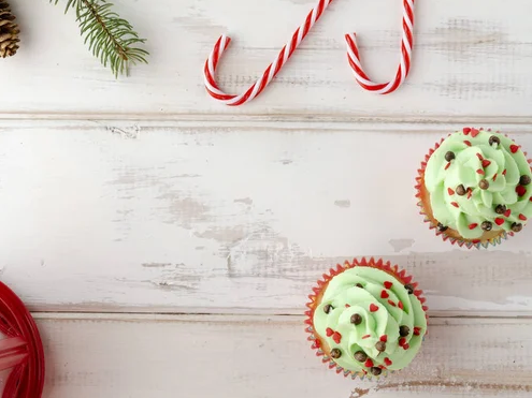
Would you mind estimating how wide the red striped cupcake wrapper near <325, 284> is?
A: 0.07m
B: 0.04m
A
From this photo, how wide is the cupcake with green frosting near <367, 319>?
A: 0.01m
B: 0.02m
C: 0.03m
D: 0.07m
D
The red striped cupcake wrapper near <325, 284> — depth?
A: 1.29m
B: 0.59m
B
